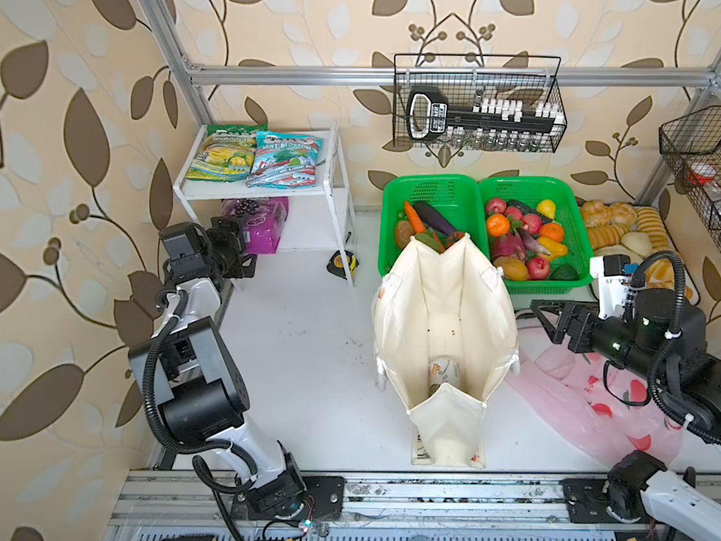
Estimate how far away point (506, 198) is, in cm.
120.1
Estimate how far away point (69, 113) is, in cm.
64.5
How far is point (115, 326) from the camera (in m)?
0.745
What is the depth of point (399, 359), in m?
0.802
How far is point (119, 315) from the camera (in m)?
0.745
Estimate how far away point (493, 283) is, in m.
0.731
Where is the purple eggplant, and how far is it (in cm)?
(428, 213), 116.0 cm
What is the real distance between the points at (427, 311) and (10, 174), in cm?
74.9
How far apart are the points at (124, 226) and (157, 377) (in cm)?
43.2
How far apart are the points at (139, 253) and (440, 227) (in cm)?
68.9
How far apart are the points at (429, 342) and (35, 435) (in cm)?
67.8
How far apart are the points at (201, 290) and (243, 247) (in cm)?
21.6
